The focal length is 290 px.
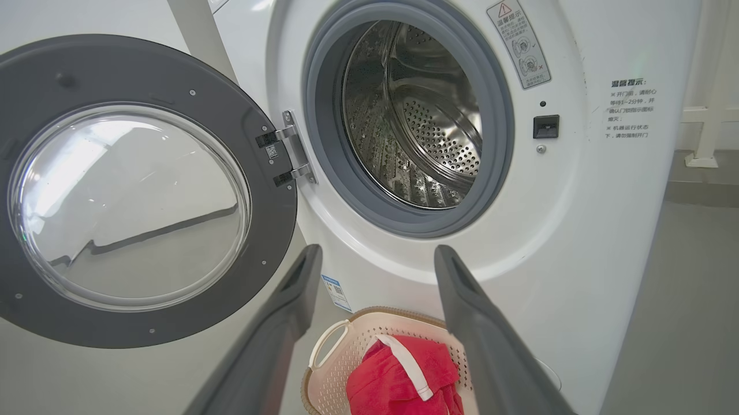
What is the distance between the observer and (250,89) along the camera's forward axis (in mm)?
490

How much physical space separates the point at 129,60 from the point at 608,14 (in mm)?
510

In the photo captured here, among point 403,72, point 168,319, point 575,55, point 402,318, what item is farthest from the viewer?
point 403,72

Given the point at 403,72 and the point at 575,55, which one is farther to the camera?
the point at 403,72

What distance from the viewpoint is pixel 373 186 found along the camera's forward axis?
54.4cm

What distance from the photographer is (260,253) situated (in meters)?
0.50

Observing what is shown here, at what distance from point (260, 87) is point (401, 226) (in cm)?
33.3

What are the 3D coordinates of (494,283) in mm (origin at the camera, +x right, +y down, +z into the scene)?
(167, 104, 373)

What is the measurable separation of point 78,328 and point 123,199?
19.2cm

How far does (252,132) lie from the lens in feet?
1.50

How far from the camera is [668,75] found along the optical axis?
0.617 ft

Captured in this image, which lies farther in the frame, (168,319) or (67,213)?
(168,319)

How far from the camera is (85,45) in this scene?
321mm

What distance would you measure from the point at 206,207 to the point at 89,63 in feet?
0.74

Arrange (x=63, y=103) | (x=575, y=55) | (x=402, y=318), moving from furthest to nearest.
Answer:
(x=402, y=318) → (x=63, y=103) → (x=575, y=55)

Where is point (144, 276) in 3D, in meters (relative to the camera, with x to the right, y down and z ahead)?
(-0.319, 0.101, 0.391)

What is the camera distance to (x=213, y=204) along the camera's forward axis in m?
0.43

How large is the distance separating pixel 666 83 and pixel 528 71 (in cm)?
10.0

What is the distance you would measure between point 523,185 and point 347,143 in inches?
12.67

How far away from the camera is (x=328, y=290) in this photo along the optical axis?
0.72m

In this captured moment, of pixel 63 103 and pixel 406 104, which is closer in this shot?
pixel 63 103

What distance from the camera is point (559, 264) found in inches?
12.04

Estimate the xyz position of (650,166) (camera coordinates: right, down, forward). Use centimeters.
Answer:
(22.8, -3.2, 21.9)
